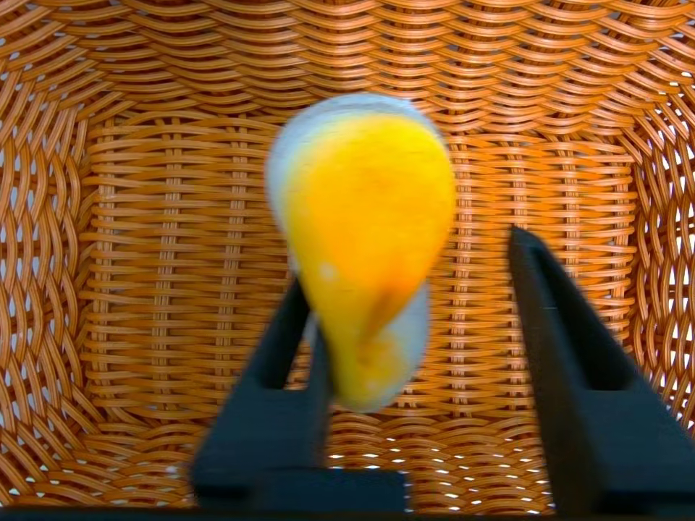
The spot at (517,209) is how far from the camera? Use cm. 19.3 cm.
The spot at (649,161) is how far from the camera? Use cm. 18.6 cm.
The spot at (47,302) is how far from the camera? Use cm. 17.6 cm.
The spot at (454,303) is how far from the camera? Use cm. 19.1 cm.
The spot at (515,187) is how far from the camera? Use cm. 19.3 cm.
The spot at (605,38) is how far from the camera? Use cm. 14.6 cm.
